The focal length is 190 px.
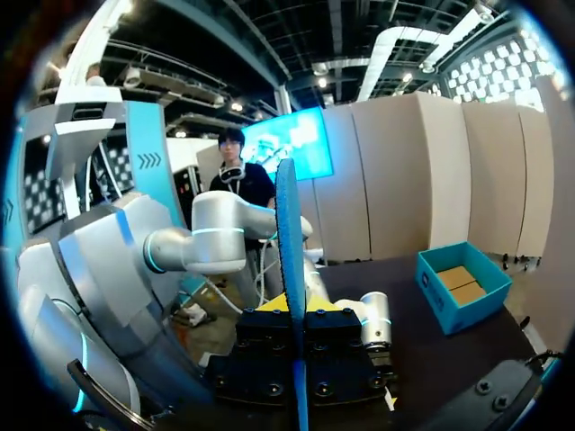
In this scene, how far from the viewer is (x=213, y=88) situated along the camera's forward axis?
11.484 ft

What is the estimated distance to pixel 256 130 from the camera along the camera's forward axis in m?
1.737

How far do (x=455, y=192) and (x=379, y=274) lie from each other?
144.5 cm

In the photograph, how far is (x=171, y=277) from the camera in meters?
0.500

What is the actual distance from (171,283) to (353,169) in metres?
1.825

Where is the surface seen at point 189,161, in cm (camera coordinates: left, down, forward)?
(192.4, -105.8, 324.8)

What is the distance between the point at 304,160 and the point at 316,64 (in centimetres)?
305.4

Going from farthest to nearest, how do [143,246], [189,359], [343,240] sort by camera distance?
[343,240] > [189,359] > [143,246]

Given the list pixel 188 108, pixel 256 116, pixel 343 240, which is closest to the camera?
pixel 343 240

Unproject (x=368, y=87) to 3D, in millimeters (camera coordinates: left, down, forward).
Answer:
(-2253, -3724, 4186)

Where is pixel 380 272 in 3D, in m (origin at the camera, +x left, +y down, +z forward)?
(-0.461, 0.283, 0.837)

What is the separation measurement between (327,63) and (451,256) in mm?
4111

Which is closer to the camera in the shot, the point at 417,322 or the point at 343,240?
the point at 417,322

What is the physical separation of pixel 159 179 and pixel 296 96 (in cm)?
475.3

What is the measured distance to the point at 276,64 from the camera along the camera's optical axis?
3430 millimetres

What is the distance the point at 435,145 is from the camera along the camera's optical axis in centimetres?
122.4

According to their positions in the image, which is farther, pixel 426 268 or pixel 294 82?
pixel 294 82

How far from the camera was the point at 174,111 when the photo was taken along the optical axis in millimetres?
3491

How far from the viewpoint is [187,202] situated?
2.423m

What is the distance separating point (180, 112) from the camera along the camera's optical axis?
12.135 feet

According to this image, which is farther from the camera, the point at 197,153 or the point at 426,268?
the point at 197,153

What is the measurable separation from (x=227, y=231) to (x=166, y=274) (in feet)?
1.011

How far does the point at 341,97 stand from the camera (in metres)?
5.248
